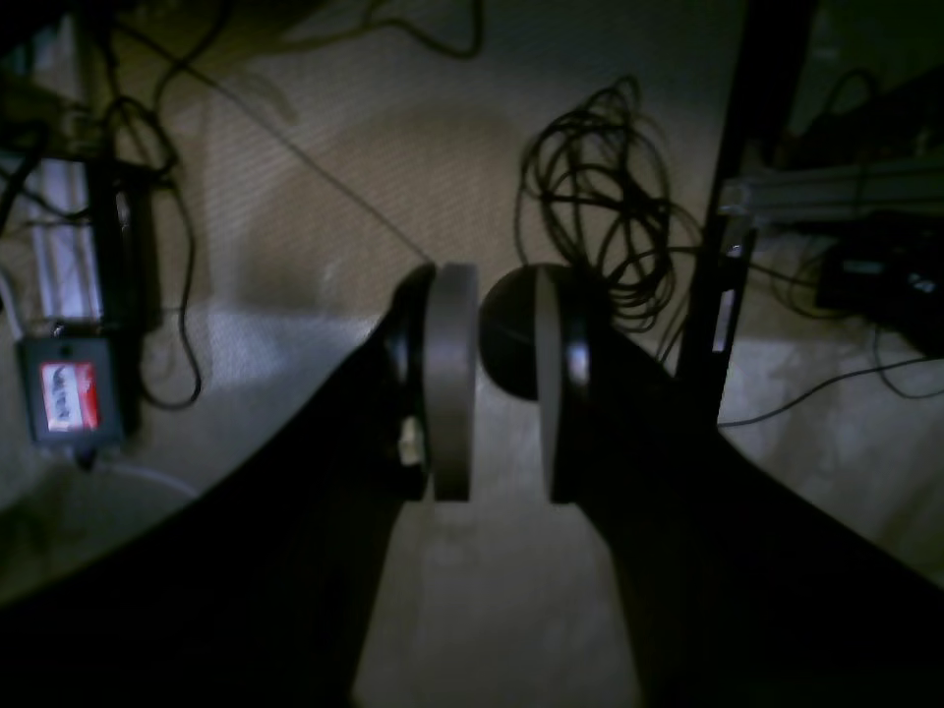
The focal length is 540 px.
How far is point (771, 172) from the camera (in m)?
0.77
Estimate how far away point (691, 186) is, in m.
0.86
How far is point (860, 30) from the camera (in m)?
0.85
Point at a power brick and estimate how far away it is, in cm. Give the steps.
Pixel: (70, 393)
Edges: (74, 336), (81, 448)
Apparent size = sqrt((81 - 74)**2 + (448 - 336)**2) = 112 px
True size ~ 13.1 cm
Distance = focal length * true size / apparent size = 540 * 13.1 / 112 = 63.2 cm
